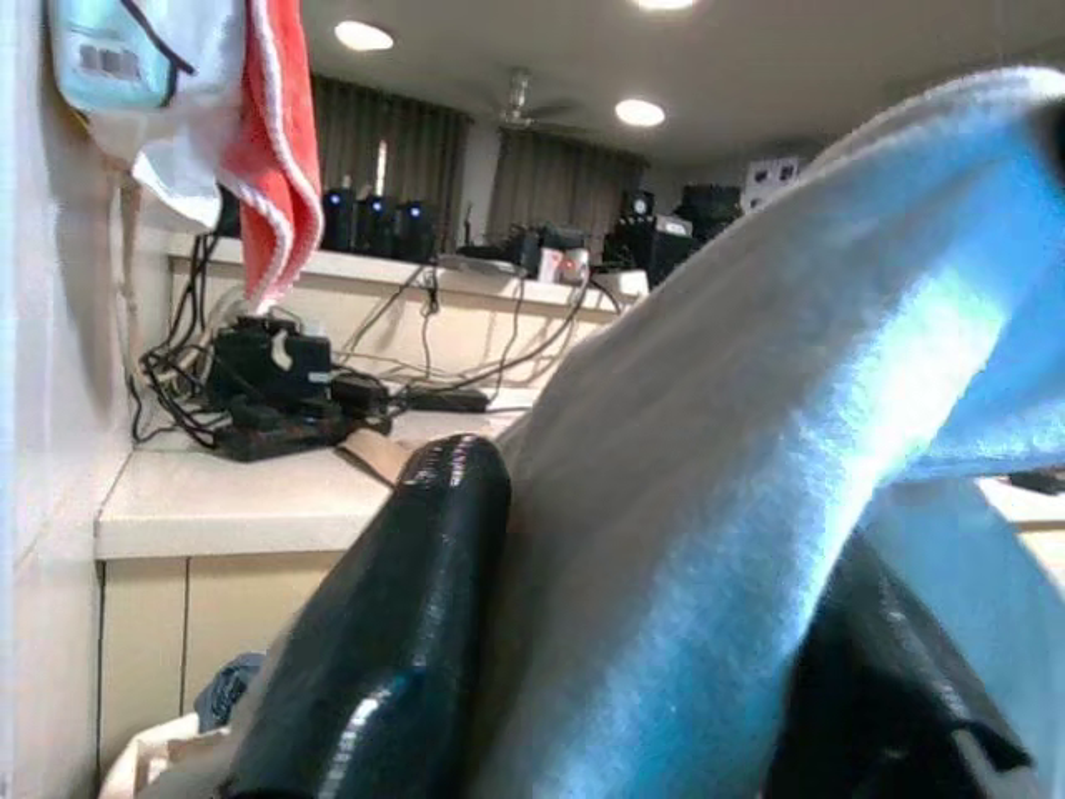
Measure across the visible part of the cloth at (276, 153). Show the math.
True size ≈ 6.2 cm
Edges: (224, 159), (316, 150)
Size in pixels = √((316 − 224)² + (159 − 150)²) = 92 px
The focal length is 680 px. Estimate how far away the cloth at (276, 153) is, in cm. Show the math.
Distance = focal length × true size ÷ size in pixels = 680 × 6.2 ÷ 92 = 45.8 cm
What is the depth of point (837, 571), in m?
0.061
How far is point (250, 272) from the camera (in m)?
0.500
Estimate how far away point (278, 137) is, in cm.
43.1
